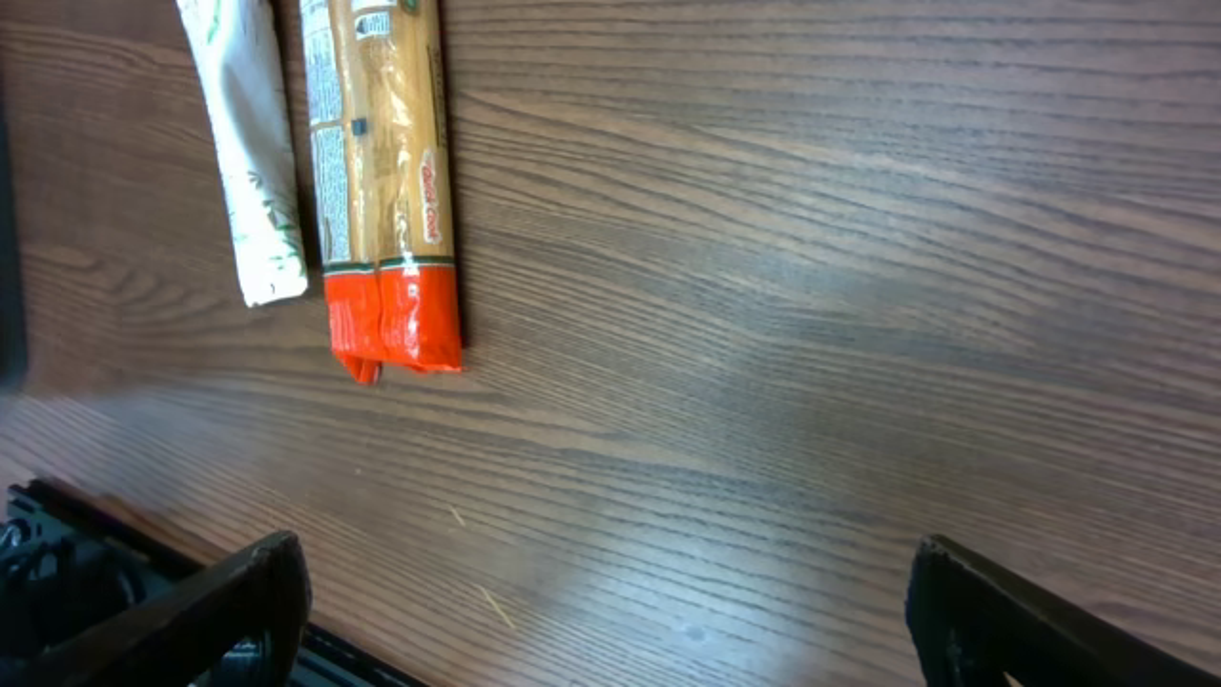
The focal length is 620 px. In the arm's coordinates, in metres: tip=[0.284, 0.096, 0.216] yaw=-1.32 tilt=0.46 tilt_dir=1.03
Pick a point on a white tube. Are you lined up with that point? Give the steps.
White tube: at (231, 31)
Going straight down, the gripper lands at: (755, 365)
Error right in the image: about -0.294 m
Error up in the image: about 0.182 m
Image right, in the arm's axes = (cos(yaw), sin(yaw)) = (cos(-1.32), sin(-1.32)) = (0.248, -0.969)
Image up, in the arm's axes = (-sin(yaw), cos(yaw)) = (0.969, 0.248)
Move = error right * image right + error up * image up = -0.294 * (0.248, -0.969) + 0.182 * (0.969, 0.248) = (0.103, 0.330) m
New position = tip + move = (0.284, 0.096) + (0.103, 0.330) = (0.387, 0.426) m
Length of the move = sqrt(0.103^2 + 0.330^2) = 0.346 m
Lined up (within 0.02 m)? 0.346 >= 0.02, so no
